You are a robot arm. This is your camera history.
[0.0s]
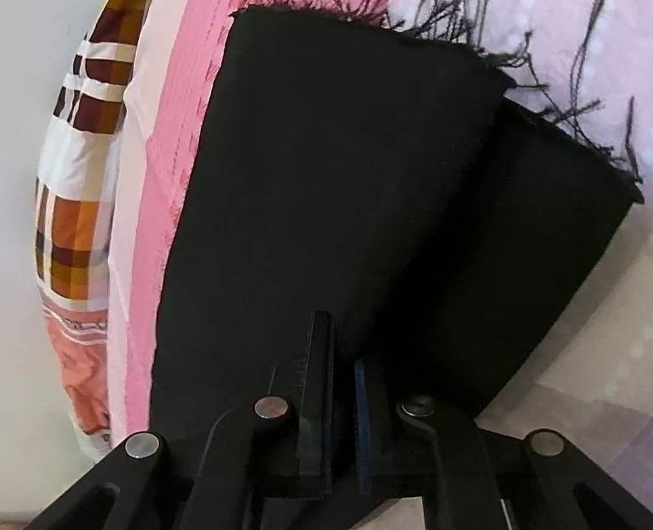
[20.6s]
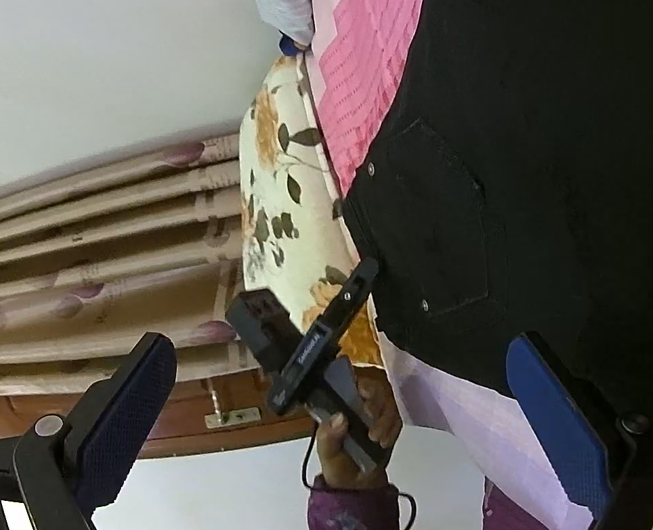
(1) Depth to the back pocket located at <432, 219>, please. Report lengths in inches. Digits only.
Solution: 9.9
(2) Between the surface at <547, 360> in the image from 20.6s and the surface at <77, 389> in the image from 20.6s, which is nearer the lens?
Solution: surface at <547, 360> in the image from 20.6s
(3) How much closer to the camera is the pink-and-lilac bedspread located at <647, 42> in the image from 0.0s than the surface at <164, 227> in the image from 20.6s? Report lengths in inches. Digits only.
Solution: 42.9
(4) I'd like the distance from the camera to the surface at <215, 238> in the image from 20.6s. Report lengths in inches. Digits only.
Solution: 46.1
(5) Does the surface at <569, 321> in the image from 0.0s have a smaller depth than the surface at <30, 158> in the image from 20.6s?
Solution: Yes.
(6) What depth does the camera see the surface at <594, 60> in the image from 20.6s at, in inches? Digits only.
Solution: 3.7
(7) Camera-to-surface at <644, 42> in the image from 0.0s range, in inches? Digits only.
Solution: 2.6
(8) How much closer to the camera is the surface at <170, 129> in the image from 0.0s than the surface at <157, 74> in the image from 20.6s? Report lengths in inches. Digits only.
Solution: 21.4
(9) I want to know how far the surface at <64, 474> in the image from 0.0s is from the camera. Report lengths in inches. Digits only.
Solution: 39.2
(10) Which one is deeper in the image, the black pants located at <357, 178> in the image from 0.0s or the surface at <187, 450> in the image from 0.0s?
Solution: black pants located at <357, 178> in the image from 0.0s
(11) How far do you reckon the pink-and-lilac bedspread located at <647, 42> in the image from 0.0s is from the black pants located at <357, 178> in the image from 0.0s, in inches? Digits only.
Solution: 3.6
